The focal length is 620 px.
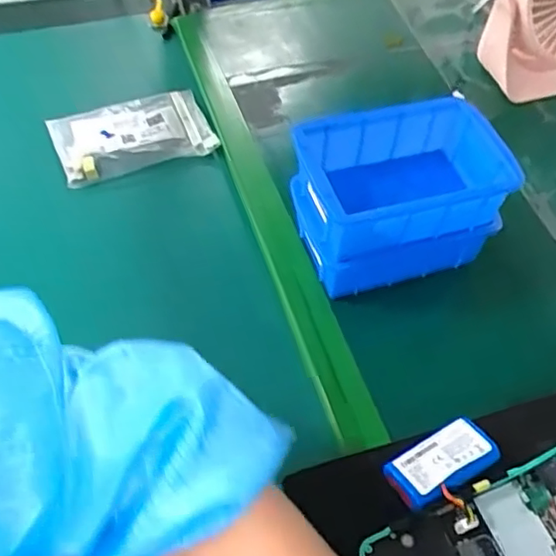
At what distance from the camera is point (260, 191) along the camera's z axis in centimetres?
66.7

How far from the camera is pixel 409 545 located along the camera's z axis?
0.360 metres

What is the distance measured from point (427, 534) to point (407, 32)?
48.6cm

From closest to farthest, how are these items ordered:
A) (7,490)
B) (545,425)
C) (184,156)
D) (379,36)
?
1. (7,490)
2. (545,425)
3. (184,156)
4. (379,36)

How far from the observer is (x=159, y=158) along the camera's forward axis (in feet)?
1.839

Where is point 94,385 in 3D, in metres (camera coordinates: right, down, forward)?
(-0.084, 0.049, 0.283)

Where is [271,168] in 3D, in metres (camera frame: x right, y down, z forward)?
(-0.007, -0.113, 0.634)

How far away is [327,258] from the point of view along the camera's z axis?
0.448 m

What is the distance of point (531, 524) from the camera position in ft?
1.230

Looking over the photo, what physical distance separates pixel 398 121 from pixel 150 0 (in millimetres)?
368

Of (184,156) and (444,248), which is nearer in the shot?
(444,248)

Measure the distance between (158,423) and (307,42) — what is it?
497 mm

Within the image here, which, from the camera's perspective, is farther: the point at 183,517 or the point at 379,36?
the point at 379,36

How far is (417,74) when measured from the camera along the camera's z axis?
63.4 cm

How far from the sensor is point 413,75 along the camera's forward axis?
24.97 inches

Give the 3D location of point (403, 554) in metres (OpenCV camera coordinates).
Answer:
(0.073, 0.161, 0.358)

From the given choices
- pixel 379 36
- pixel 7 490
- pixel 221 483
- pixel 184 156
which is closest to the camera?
pixel 7 490

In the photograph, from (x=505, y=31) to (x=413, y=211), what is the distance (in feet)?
0.908

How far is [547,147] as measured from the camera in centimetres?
59.7

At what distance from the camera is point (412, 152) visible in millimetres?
491

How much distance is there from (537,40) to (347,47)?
0.595ft

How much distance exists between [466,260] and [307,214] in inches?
5.30
